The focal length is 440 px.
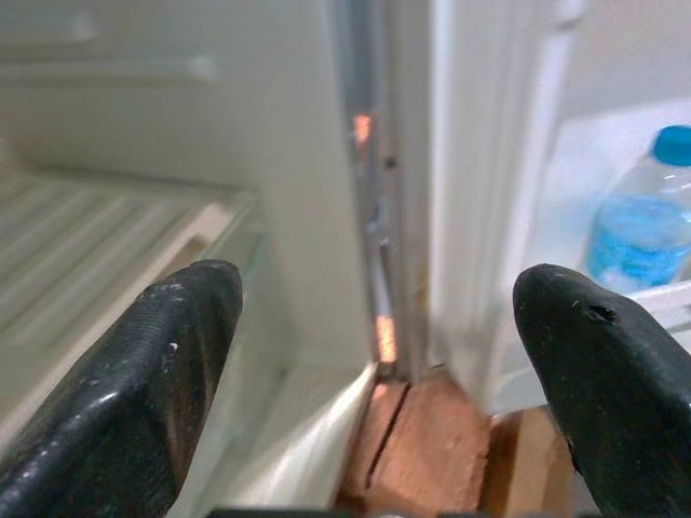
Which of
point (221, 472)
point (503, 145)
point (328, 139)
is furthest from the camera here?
point (221, 472)

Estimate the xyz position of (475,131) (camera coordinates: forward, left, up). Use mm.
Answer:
(242, -70, 70)

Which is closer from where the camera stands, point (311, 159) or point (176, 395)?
point (176, 395)

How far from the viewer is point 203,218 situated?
0.977 feet

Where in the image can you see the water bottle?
[642,233]

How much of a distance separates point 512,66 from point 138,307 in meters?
0.193

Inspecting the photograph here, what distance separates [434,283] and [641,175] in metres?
0.162

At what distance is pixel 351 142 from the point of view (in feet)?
0.948

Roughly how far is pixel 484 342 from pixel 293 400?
0.205m

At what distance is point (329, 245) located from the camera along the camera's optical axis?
36.2cm

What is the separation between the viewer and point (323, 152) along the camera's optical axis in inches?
11.79

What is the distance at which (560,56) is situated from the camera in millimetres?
179

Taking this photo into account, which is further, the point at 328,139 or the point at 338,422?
the point at 338,422

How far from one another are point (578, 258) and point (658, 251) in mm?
62

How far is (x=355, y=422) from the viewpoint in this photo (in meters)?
0.425

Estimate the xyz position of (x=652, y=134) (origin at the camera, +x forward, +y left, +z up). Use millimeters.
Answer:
(286, -200, 81)

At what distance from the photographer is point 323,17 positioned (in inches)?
9.37

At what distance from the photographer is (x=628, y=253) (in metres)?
0.314
